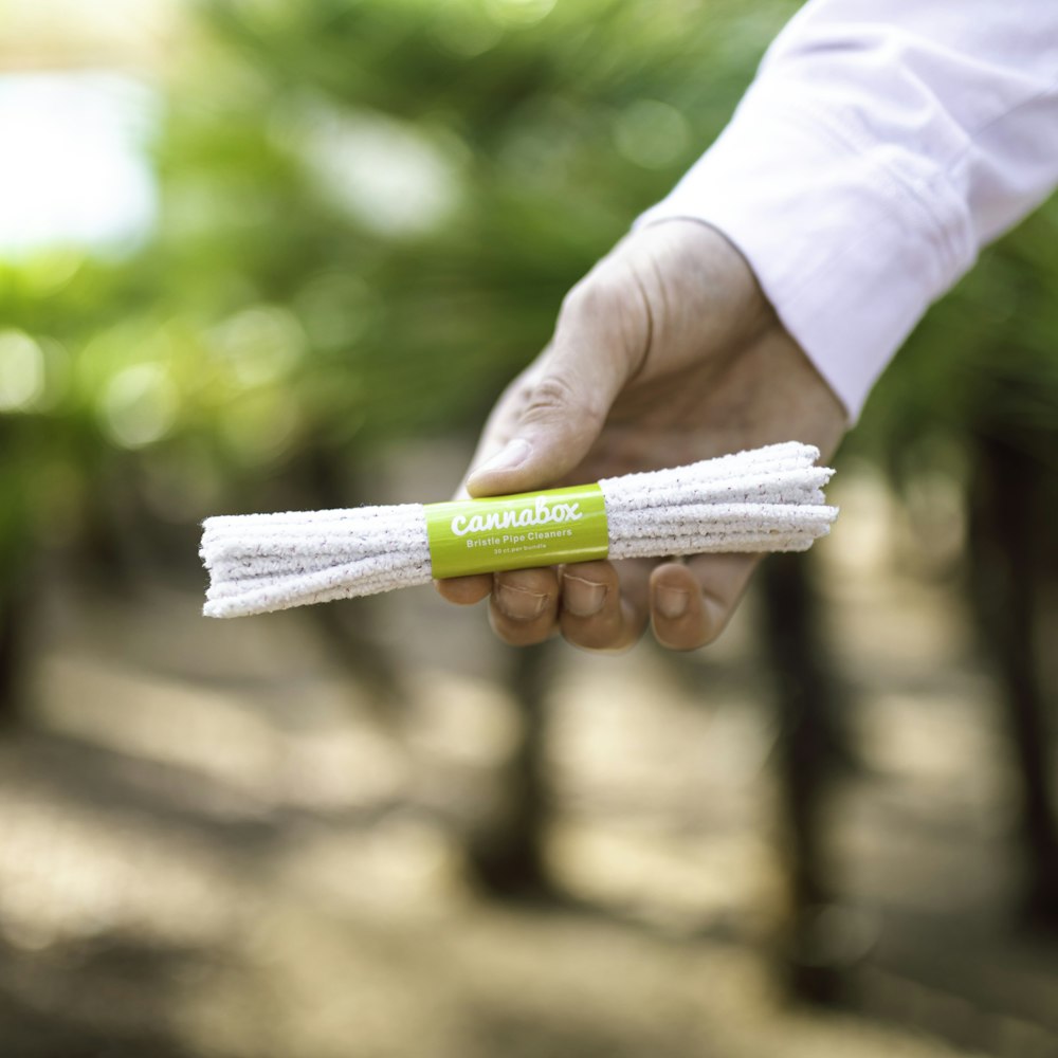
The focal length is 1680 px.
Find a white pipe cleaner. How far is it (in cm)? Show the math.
Location: (633, 531)
Opposite edges: (210, 568), (828, 478)
Apparent span = √((828 - 210)² + (568 - 478)²) = 625 px
Actual span ≈ 16.0 cm
Distance = focal length · actual span / apparent span = 1680 · 16.0 / 625 = 43.0 cm
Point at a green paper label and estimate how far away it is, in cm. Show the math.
Location: (516, 531)
Opposite edges: (430, 542), (605, 521)
Apparent span = √((605 - 430)² + (542 - 521)²) = 176 px
Actual span ≈ 4.5 cm
Distance = focal length · actual span / apparent span = 1680 · 4.5 / 176 = 43.0 cm
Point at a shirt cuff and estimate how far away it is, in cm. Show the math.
Location: (830, 229)
Opposite edges: (731, 121), (915, 321)
Apparent span = √((915 - 731)² + (321 - 121)²) = 272 px
Actual span ≈ 7.9 cm
Distance = focal length · actual span / apparent span = 1680 · 7.9 / 272 = 48.8 cm
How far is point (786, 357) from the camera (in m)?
0.513
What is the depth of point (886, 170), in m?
0.481
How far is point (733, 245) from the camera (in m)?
0.487
